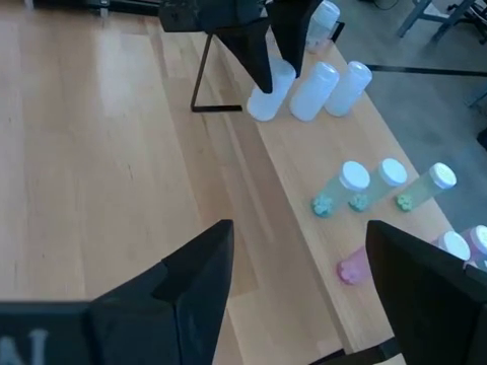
fingertips—the small whitish medicine bottle at (x=351, y=180) distance? Report lengths in millimeters. A rough figure will do. around 172 millimetres
Relative to my fingertips, how far to the side is the white cap at (x=392, y=170)? Report lengths in millimeters. A rough figure will do. right by 102 millimetres
How far should the end effector advance along its axis to be level with the white cap at (x=392, y=170)? Report lengths in millimeters. A rough figure will do. around 185 millimetres
